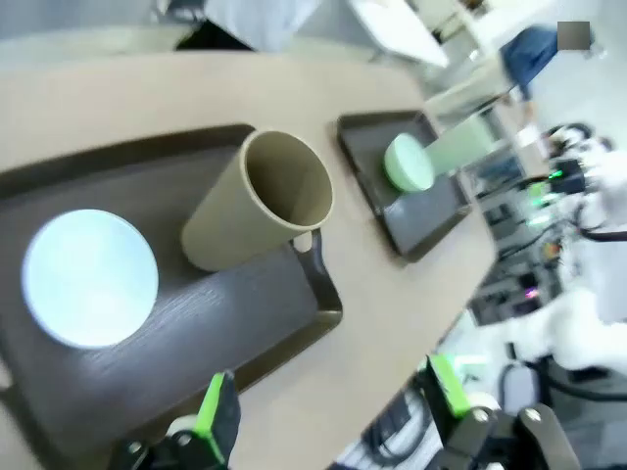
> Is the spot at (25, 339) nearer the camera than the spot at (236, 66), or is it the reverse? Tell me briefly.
The spot at (25, 339) is nearer the lens.
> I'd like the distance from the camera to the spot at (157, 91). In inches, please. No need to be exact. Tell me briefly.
Roughly 15 inches from the viewpoint.
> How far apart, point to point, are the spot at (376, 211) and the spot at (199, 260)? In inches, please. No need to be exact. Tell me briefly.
It's about 14 inches.
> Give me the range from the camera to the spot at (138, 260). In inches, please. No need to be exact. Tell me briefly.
I'd say 12 inches.
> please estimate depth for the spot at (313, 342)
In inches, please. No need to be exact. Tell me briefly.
The spot at (313, 342) sits about 17 inches away.
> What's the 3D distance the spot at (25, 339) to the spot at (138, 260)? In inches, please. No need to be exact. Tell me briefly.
That's roughly 5 inches.
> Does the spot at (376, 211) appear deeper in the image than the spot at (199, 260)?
yes
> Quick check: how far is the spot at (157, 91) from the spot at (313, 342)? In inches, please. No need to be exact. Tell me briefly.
The distance is about 15 inches.
